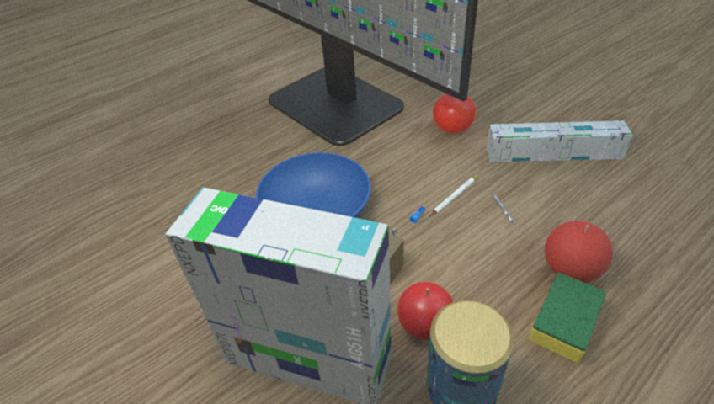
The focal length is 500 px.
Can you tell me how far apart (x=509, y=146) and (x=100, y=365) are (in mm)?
622

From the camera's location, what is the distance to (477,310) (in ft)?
1.54

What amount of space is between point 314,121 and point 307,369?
484 millimetres

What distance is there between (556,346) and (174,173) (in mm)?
612

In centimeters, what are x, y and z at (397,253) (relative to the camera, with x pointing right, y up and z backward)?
(5.0, -6.3, -61.4)

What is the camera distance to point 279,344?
19.27 inches

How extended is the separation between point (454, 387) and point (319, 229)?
0.20m

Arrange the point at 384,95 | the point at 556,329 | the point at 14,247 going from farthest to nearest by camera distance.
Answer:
the point at 384,95, the point at 14,247, the point at 556,329

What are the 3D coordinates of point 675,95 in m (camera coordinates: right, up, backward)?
(0.564, 0.189, -0.890)

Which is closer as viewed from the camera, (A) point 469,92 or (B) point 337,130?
(B) point 337,130

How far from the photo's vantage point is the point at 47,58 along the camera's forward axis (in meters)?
1.13

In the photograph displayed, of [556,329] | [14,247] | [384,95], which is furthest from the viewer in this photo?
[384,95]

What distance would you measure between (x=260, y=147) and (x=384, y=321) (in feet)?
1.54

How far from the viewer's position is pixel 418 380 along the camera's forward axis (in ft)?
1.77

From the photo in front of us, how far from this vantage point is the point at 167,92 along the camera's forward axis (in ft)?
3.27

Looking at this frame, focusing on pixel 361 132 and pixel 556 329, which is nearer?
pixel 556 329

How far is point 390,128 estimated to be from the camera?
869 mm

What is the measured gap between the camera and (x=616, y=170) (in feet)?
2.49

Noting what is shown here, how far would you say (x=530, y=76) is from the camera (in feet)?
3.16

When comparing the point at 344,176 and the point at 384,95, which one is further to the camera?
the point at 384,95

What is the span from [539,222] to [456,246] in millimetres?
124

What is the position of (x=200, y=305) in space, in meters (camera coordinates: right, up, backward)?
(-0.151, -0.101, -0.487)

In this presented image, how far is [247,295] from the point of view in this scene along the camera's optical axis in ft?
1.45
